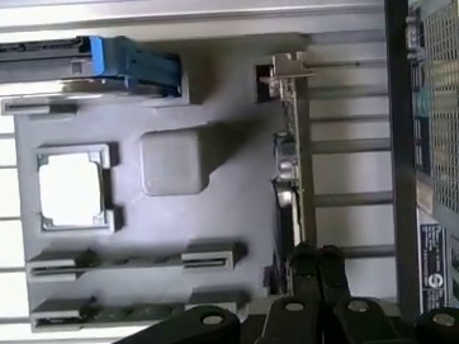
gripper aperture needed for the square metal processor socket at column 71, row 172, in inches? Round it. roughly 2 inches
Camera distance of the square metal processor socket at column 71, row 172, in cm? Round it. 35 centimeters, roughly.
